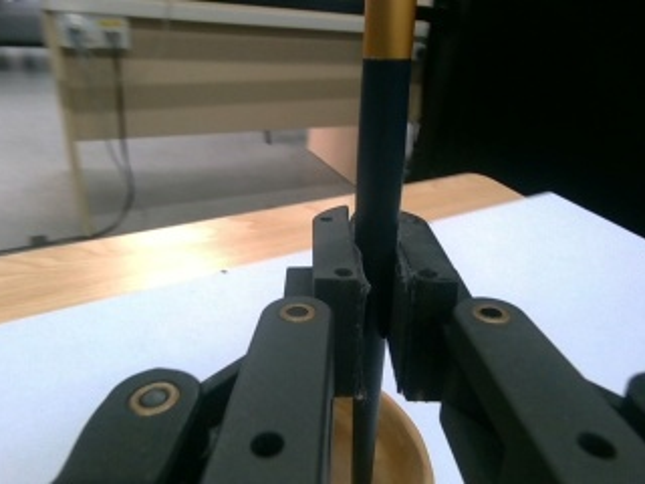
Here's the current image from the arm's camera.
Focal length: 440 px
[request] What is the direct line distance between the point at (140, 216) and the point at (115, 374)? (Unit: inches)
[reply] approx 59.6 inches
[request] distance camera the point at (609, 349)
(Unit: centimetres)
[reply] 29.0 centimetres from the camera.
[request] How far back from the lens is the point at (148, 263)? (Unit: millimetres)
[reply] Maybe 333 millimetres.
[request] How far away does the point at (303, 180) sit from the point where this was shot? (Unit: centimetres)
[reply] Roughly 204.2 centimetres.
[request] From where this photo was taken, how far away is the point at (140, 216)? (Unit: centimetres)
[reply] 161.6 centimetres, roughly.
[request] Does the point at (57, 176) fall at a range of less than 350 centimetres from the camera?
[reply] yes
